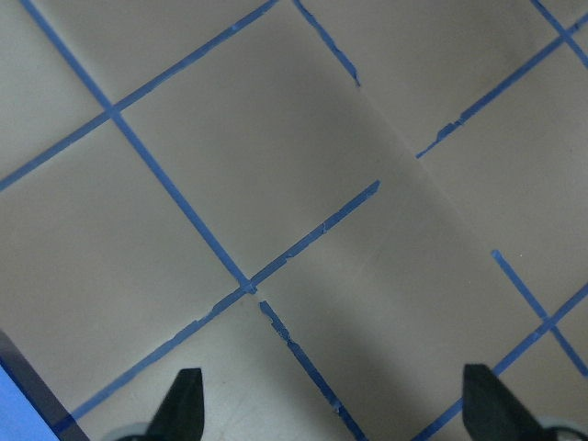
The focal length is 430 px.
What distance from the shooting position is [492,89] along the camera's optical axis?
0.50m

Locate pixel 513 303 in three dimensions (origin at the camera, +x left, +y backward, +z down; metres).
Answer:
(-0.241, -0.474, 0.091)

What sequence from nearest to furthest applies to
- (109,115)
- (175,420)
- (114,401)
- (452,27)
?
1. (175,420)
2. (114,401)
3. (109,115)
4. (452,27)

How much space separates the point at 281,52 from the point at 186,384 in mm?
425

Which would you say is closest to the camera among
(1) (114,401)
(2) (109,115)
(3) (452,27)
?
(1) (114,401)

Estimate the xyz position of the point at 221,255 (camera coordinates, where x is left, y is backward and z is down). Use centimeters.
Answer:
(7.9, -45.1, 3.6)

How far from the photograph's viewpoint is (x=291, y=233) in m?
0.46

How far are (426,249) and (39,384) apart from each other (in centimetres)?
42.3

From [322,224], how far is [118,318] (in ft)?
0.76

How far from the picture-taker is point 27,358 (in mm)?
423

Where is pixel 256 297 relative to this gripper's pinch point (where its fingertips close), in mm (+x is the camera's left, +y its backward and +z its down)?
(54, -289, 22)

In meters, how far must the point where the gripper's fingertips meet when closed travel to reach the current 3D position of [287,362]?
0.30

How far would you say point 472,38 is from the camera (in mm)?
505

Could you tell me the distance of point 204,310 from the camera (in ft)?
1.45

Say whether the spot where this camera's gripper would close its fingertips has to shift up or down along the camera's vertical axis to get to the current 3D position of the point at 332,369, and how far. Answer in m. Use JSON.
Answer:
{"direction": "down", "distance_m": 0.098}

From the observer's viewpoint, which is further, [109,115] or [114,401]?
[109,115]

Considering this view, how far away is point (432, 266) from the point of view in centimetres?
47.0

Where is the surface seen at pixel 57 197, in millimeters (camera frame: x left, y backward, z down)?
(248, -442, -25)

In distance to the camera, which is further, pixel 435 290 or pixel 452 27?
pixel 452 27

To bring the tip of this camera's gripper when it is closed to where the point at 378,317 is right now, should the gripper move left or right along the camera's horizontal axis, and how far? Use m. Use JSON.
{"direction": "right", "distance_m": 0.076}

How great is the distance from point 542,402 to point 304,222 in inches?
12.87

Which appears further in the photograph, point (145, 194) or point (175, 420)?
point (145, 194)

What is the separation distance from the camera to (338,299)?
0.46 metres

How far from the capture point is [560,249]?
1.593ft

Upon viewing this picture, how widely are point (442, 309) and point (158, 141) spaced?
1.173 feet

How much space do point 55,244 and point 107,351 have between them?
12.1 cm

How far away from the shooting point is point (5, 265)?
1.412ft
